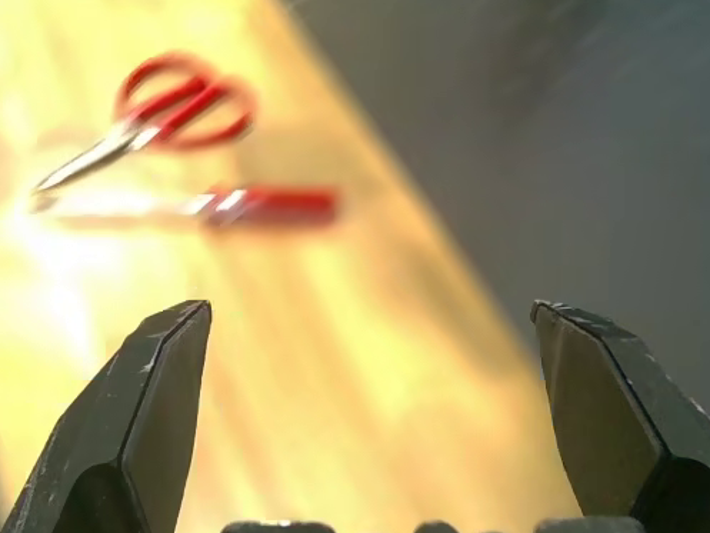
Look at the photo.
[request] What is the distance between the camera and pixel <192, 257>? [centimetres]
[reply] Approximately 32.8 centimetres
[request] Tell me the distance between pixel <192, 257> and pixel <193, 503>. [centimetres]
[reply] Approximately 14.1 centimetres
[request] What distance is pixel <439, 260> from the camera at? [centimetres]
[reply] Approximately 38.9 centimetres
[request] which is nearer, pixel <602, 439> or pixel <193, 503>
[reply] Pixel <602, 439>
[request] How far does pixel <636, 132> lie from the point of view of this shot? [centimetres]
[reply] Approximately 27.0 centimetres
